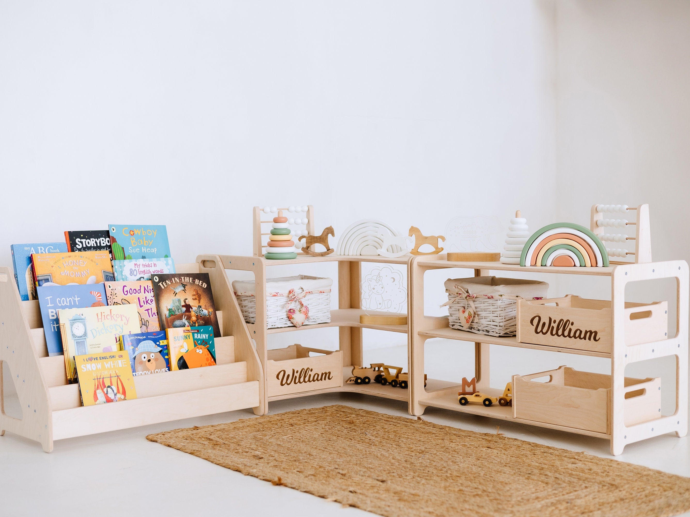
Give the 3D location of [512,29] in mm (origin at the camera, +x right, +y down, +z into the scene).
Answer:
(1452, -1989, 6358)

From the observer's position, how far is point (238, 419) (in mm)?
3421

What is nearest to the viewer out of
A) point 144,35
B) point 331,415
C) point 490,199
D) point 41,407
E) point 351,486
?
point 351,486

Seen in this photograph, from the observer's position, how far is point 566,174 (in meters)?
6.73

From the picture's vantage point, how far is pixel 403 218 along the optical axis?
223 inches

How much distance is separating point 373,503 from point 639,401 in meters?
1.23

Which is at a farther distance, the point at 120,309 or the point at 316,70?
the point at 316,70

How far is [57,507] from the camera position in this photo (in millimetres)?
2308

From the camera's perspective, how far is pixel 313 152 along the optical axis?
5131mm

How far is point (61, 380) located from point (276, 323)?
1.04 m

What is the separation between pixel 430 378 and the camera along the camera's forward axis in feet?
13.7

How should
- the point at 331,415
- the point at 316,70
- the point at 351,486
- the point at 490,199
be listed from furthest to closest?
the point at 490,199 → the point at 316,70 → the point at 331,415 → the point at 351,486

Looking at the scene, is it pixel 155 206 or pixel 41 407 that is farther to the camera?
pixel 155 206

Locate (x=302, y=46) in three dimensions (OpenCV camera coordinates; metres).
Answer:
(-0.30, -1.47, 5.06)

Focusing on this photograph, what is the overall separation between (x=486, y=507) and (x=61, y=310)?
189 cm

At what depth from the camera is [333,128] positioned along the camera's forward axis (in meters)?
5.23

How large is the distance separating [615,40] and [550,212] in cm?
158

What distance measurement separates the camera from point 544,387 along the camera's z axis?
296 cm

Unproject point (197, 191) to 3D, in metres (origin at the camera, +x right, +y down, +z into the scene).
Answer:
(-0.92, -0.42, 4.57)

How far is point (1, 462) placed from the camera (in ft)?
9.21

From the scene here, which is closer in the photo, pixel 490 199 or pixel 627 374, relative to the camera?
pixel 627 374

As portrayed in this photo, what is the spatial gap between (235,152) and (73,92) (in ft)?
3.49

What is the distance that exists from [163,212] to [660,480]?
122 inches
